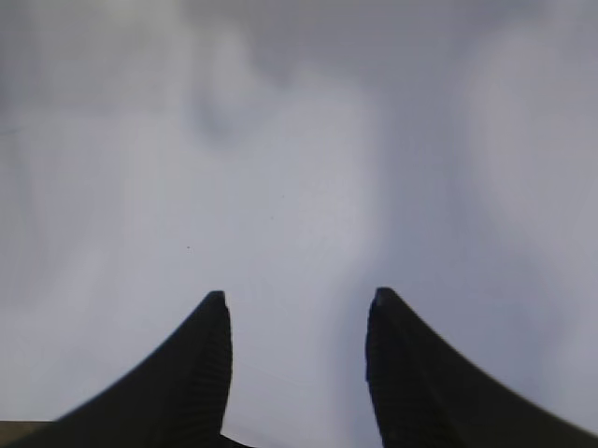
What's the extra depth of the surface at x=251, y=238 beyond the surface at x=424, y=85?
Around 1.5 inches, I think.
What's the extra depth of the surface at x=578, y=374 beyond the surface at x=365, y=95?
Around 1.6 inches, I think.
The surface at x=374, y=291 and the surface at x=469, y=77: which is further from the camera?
The more distant is the surface at x=374, y=291.
